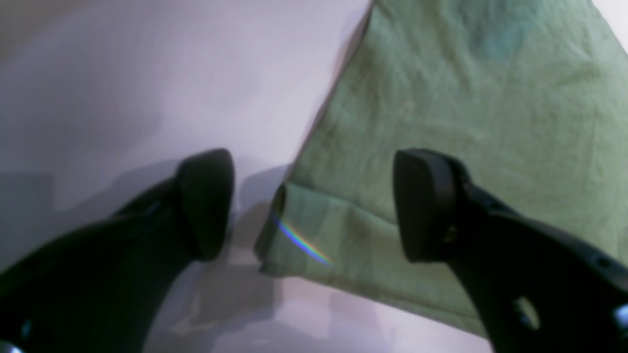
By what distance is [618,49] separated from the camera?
0.877 feet

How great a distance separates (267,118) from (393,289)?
5.42 inches

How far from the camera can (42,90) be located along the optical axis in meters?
0.124

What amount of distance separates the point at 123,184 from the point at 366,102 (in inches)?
5.86

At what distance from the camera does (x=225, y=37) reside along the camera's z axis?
0.151 m

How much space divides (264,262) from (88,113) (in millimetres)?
117

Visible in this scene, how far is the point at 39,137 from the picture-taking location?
124mm

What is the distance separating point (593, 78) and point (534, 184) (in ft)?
0.428

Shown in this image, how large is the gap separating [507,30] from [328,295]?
0.256m

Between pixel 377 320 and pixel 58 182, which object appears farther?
pixel 377 320

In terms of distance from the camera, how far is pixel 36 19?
0.123 metres

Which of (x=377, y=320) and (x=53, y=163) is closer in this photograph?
(x=53, y=163)

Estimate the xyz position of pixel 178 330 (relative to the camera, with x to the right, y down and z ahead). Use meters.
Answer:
(-0.076, 0.082, 0.142)

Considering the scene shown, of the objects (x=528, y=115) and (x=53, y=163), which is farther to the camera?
(x=528, y=115)

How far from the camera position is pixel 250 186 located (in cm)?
15.5

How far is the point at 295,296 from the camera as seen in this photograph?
164mm

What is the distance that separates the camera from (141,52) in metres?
0.137

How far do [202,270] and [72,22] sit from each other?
14.1 cm

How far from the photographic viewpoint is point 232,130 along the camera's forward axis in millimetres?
152

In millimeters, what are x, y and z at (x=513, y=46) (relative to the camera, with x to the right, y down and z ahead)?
(164, -113, 223)

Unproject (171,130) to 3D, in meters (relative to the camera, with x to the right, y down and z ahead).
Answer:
(-0.079, -0.026, 0.142)
